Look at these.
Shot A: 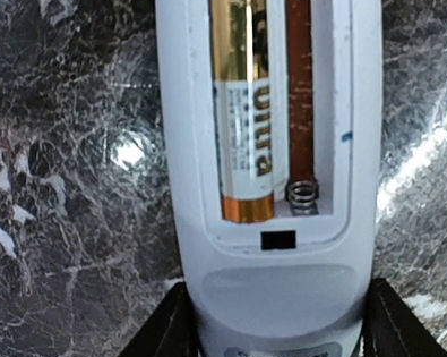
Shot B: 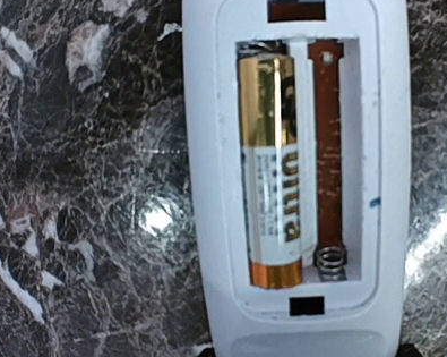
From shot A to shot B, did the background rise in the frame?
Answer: no
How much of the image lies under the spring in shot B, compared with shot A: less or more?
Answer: less
